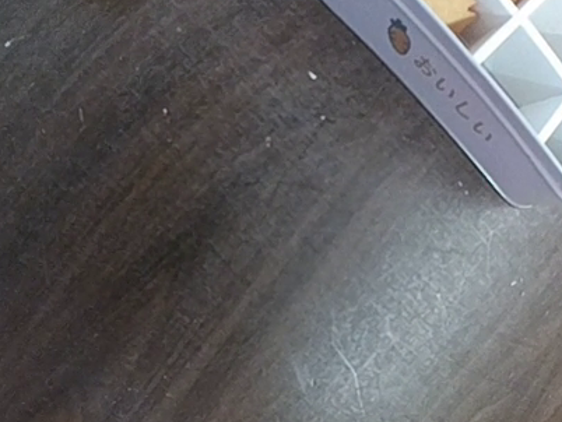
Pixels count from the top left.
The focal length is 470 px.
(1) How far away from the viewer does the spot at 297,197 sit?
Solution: It's about 21.8 cm away.
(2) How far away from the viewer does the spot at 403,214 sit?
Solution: It's about 22.6 cm away.
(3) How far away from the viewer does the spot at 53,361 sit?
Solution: It's about 19.6 cm away.
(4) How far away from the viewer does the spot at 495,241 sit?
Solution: It's about 23.5 cm away.
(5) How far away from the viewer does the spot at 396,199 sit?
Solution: It's about 22.6 cm away.
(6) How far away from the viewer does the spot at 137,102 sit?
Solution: It's about 20.8 cm away.
